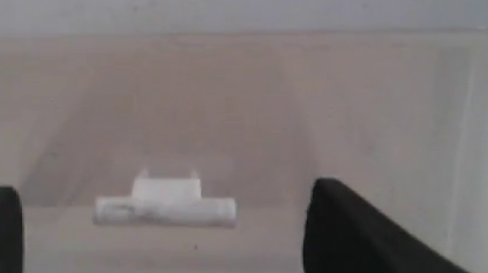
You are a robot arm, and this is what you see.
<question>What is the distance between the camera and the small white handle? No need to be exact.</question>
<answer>0.12 m</answer>
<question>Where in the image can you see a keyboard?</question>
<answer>no keyboard visible</answer>
